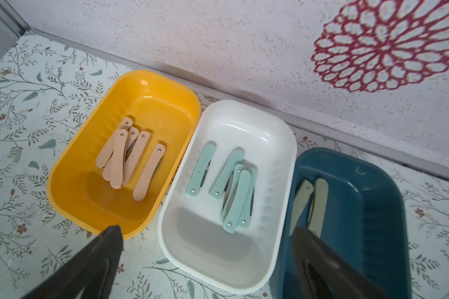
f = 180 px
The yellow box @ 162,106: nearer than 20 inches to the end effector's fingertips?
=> Yes
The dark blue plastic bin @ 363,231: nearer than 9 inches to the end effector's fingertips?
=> No
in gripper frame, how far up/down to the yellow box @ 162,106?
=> 1.1 inches down
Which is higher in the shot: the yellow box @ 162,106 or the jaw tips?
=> The yellow box @ 162,106
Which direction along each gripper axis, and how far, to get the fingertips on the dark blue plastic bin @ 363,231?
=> 10.4 inches to the right, 7.3 inches down, 5.7 inches forward
